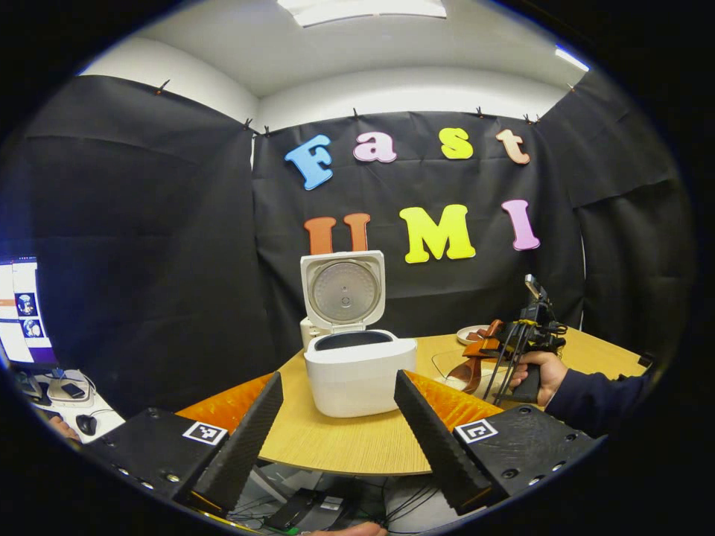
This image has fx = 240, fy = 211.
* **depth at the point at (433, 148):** 1023 millimeters
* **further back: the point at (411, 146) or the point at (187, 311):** the point at (411, 146)
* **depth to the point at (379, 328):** 1011 millimeters
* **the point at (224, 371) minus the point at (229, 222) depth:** -154 millimeters
